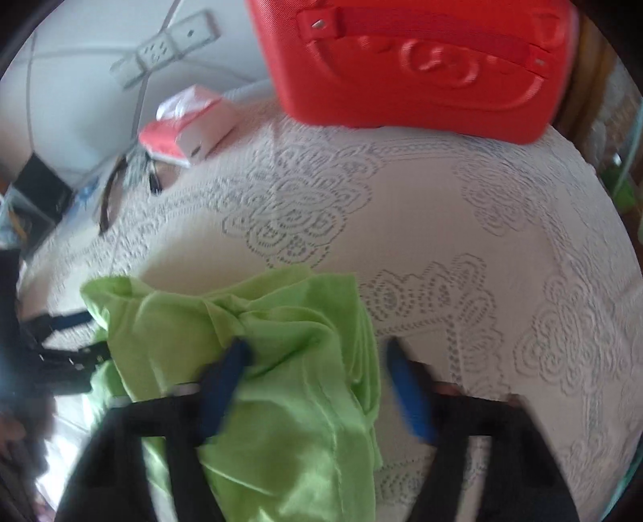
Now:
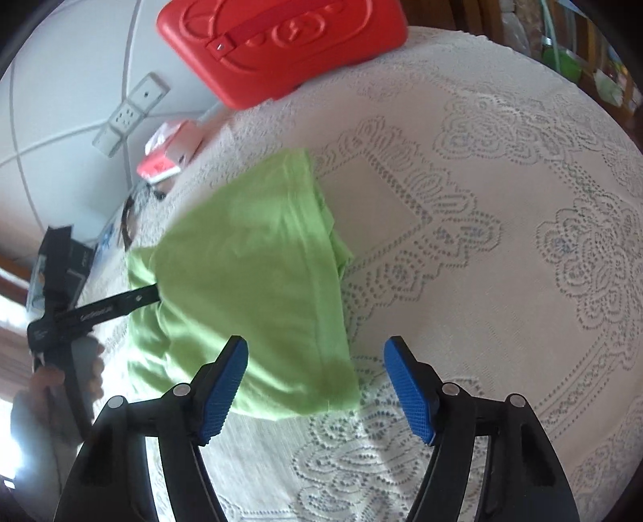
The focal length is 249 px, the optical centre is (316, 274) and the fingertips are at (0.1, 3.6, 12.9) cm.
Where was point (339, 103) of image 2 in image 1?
[437, 198]
